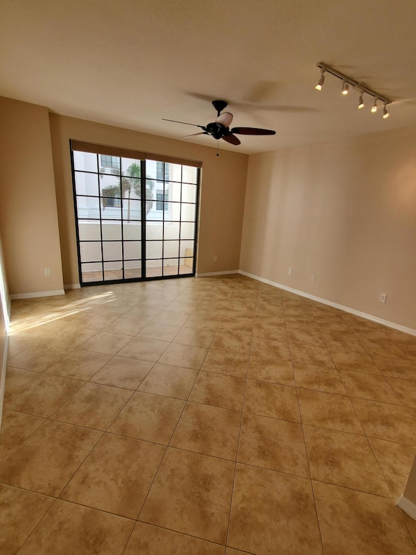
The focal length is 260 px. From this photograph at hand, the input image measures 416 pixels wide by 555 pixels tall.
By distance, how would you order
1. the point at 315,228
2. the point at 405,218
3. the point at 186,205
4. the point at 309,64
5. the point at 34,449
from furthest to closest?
the point at 186,205
the point at 315,228
the point at 405,218
the point at 309,64
the point at 34,449

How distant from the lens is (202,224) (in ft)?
17.7

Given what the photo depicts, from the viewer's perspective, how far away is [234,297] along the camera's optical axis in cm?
444

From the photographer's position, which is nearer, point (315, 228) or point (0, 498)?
point (0, 498)

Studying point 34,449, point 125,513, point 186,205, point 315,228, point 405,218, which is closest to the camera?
point 125,513

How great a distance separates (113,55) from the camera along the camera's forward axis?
6.97 ft

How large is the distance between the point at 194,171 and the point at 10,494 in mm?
5206

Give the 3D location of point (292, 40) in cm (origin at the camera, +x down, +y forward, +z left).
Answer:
(-163, 177, -58)

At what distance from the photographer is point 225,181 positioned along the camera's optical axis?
5473 millimetres

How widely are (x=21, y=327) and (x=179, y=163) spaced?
370 cm

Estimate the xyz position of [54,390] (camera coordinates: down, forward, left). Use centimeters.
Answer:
(90, 204, 122)

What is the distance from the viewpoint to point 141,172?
4590 millimetres

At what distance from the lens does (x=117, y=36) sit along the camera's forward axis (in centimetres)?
189

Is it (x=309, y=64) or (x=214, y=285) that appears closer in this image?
(x=309, y=64)

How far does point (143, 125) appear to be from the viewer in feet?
13.1

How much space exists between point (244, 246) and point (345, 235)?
7.70 feet

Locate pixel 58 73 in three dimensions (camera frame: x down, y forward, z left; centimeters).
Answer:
(-196, 247, 144)

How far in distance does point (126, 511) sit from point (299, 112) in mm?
3812

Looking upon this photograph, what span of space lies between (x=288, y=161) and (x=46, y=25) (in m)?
4.01

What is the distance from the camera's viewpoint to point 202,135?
13.8 ft

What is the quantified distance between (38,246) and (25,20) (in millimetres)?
2717

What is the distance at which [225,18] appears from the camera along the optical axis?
1.62 m

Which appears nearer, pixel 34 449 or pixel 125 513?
pixel 125 513
